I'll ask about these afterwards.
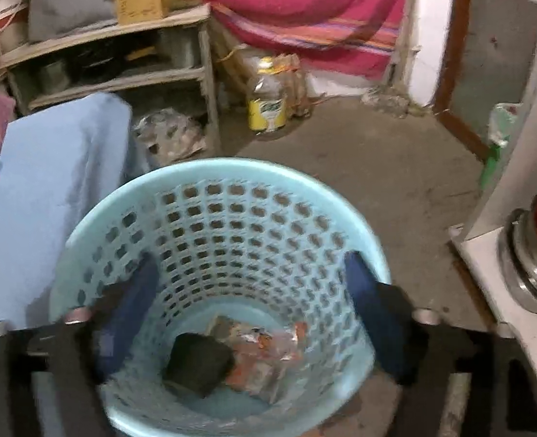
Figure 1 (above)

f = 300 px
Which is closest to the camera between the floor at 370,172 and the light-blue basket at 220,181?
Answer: The light-blue basket is nearer.
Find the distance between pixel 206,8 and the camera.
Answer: 82.4 centimetres from the camera.
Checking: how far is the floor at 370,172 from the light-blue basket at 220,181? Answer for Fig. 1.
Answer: That's roughly 92.9 centimetres.
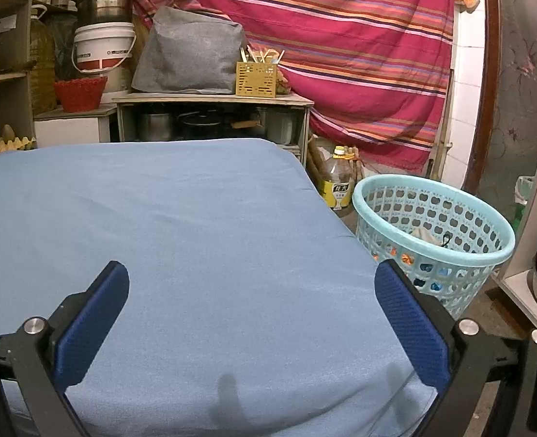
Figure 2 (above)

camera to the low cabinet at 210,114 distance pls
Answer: Close to 116.2 centimetres.
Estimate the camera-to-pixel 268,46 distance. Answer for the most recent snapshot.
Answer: Roughly 127.7 centimetres.
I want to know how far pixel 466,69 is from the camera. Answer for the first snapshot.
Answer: It's roughly 108.1 centimetres from the lens.
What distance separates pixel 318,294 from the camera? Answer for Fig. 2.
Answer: About 25.6 centimetres.
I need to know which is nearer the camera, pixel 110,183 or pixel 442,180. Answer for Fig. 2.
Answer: Pixel 110,183 is closer to the camera.
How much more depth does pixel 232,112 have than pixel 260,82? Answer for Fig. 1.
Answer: Estimated 25.9 centimetres.
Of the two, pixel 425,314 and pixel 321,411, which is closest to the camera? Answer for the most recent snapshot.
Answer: Closer: pixel 425,314
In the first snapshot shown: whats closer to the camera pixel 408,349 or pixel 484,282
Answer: Should be pixel 408,349.
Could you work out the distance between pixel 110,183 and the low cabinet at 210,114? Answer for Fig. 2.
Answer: They're about 83.2 centimetres apart.
